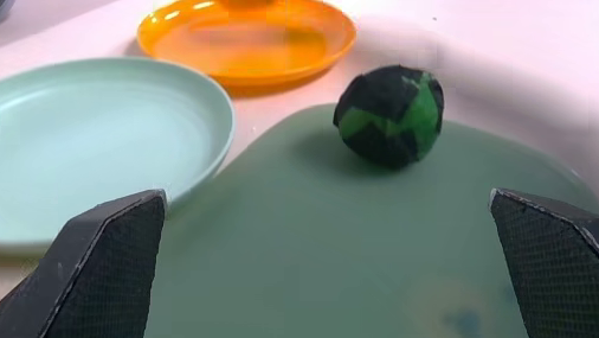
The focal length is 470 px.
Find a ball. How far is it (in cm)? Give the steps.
Position in the image: (391, 114)
Edges: (367, 161), (413, 68)
Apparent size = √((413 - 367)² + (161 - 68)²) = 104 px
Real size ≈ 5.9 cm
Depth = focal length · real size / apparent size = 470 · 5.9 / 104 = 26.7 cm
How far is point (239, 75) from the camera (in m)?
0.351
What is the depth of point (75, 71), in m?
0.350
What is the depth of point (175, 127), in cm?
31.8
